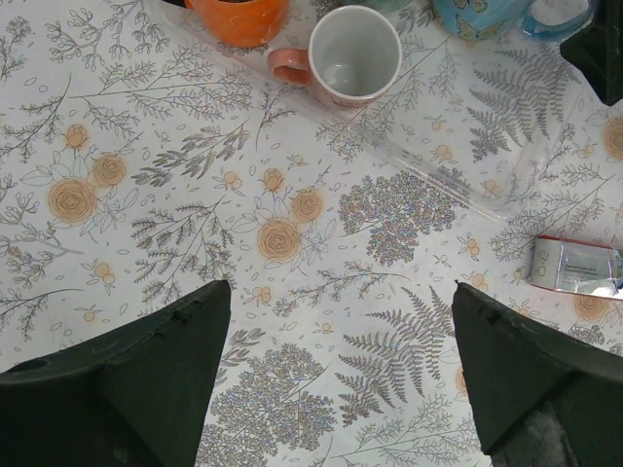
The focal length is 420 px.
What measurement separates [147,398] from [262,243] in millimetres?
303

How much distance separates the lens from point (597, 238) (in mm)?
411

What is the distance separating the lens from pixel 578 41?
314 mm

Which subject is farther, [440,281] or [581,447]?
[440,281]

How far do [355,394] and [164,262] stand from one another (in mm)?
219

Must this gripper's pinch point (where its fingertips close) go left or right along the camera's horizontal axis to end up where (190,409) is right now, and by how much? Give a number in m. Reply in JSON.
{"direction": "left", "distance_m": 0.042}

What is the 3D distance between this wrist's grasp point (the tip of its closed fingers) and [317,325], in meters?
0.257

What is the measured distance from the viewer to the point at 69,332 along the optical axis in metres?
0.386

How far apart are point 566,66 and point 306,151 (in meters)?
0.280

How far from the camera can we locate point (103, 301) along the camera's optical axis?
386mm

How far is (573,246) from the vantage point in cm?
36.6

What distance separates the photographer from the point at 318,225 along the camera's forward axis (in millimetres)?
395

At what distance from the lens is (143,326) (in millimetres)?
103

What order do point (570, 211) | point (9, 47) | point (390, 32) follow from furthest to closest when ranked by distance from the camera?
point (570, 211) > point (9, 47) > point (390, 32)

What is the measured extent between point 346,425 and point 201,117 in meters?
0.320

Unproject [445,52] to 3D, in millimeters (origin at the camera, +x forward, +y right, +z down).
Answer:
(398, 131, -177)

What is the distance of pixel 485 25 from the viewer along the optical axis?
0.353 m

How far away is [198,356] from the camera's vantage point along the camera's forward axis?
0.120m

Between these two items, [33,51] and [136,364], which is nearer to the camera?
[136,364]

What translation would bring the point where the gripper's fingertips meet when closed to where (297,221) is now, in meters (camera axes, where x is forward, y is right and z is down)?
(0.245, -0.022, -0.032)

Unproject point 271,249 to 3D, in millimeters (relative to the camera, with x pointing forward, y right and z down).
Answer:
(393, -37, 15)

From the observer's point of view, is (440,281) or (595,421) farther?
(440,281)

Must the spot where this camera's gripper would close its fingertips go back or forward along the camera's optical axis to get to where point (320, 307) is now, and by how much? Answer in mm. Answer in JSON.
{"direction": "forward", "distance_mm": 248}

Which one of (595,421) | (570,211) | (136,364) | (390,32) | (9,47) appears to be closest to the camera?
(595,421)

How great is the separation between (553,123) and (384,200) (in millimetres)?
194

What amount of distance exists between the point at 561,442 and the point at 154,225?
37.0 centimetres

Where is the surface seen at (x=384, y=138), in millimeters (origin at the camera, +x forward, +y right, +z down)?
(397, 71, -91)
